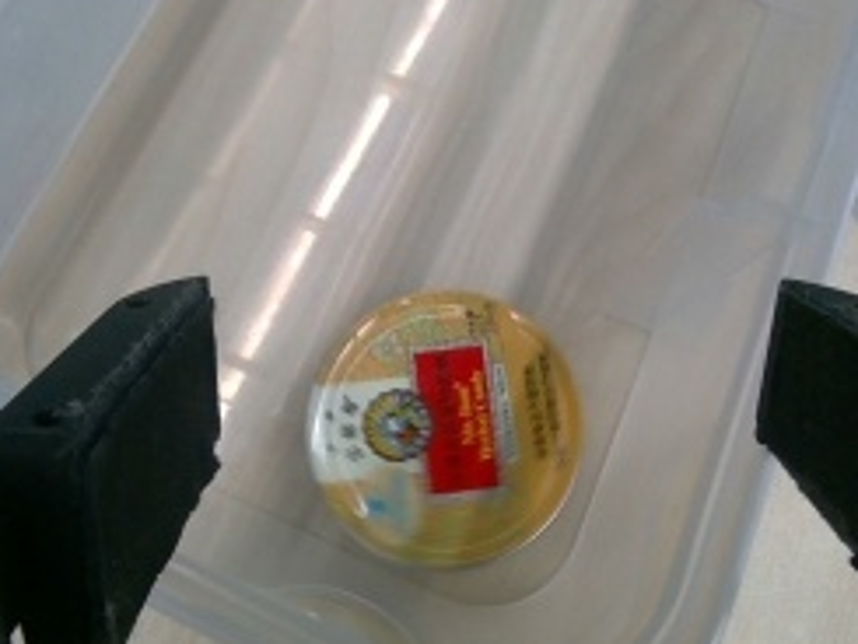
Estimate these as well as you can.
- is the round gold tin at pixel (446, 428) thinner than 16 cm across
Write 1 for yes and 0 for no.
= 1
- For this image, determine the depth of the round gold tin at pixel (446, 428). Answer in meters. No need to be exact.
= 0.20
